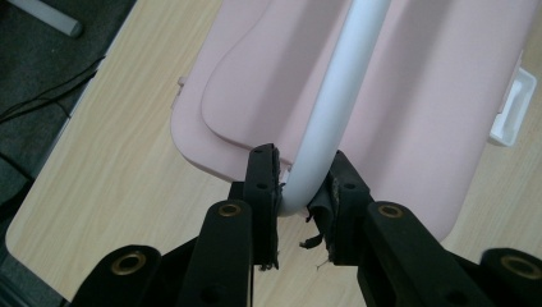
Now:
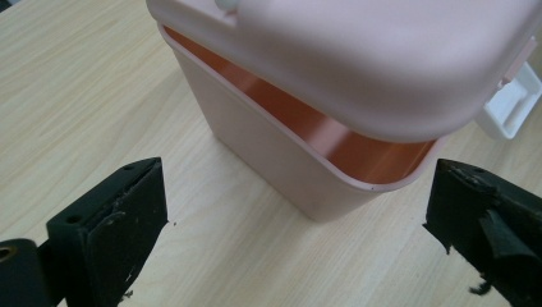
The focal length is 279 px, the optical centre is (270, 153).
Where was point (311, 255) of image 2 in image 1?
[471, 220]
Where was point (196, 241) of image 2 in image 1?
hidden
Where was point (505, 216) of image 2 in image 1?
on the gripper
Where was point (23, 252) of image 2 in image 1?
on the gripper
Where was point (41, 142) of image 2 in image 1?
[201, 173]
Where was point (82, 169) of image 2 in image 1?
hidden
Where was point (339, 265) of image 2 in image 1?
[500, 224]
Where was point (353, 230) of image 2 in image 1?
[506, 192]
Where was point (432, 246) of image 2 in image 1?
out of view
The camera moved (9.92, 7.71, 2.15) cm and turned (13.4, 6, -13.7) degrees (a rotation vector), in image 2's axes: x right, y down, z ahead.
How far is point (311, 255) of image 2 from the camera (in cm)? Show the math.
Same point in image 1: (471, 220)
Lens distortion: small
Without the rotation = (471, 220) rotated by (-13.4, -6, 13.7) degrees = (418, 333)
Disparity in x = 418 - 311 = 107 px
Pixels from centre = 418 - 270 = 148 px
Depth = (focal length * move right - pixels from centre * move ahead) / disparity = (279 * 9.92 - 148 * 2.15) / 107 = (2767.68 - 318.2) / 107 = 2449.48 / 107 = 22.9 cm
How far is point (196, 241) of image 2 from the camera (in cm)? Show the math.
Same point in image 1: hidden, so can't triangulate
Depth by eye ~ 22.6 cm
